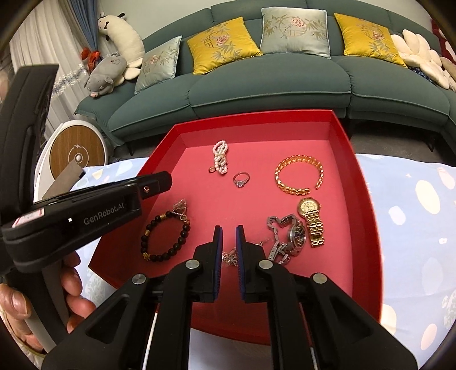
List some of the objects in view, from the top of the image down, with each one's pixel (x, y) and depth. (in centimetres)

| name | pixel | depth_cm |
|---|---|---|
| yellow cushion | [229, 41] | 77.7 |
| light green cushion | [159, 64] | 93.6 |
| gray plush toy | [107, 74] | 83.5 |
| light green cushion | [287, 80] | 55.3 |
| light green cushion | [167, 102] | 76.0 |
| gold bracelet | [309, 160] | 19.7 |
| red tray | [224, 167] | 23.0 |
| silver ring | [239, 184] | 20.5 |
| gold wristwatch | [308, 208] | 15.3 |
| black bead bracelet | [172, 252] | 16.4 |

